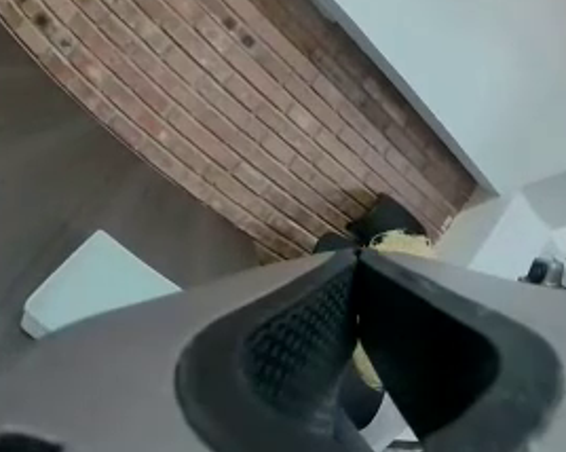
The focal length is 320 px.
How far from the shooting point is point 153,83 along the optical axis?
79.3cm

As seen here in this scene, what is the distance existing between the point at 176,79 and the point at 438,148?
0.946 meters

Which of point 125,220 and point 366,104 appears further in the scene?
point 366,104

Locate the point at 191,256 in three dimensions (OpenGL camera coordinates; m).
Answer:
(-0.186, -0.066, -0.691)

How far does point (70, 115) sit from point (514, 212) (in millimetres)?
1536

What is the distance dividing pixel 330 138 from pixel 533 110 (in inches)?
34.20

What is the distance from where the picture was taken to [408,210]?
3.882ft

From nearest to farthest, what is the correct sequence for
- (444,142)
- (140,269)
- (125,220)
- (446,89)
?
(140,269)
(125,220)
(446,89)
(444,142)

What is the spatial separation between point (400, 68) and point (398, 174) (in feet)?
1.371

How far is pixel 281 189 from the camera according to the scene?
1012 millimetres

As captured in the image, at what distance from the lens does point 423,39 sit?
764 mm

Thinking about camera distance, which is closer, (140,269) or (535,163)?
(140,269)

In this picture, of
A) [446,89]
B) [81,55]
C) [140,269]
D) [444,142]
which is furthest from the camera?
[444,142]

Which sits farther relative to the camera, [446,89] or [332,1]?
[446,89]

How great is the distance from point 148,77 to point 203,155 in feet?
0.862

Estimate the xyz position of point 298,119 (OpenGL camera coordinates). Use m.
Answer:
(0.042, 0.315, -0.929)

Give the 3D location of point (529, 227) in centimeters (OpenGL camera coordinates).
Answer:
(106.4, -8.3, -120.7)

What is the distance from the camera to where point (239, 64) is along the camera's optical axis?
0.820m

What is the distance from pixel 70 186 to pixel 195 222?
34.3 centimetres

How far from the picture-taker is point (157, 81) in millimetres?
793

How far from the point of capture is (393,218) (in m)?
1.107

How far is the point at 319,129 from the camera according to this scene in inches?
37.73

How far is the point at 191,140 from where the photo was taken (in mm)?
883
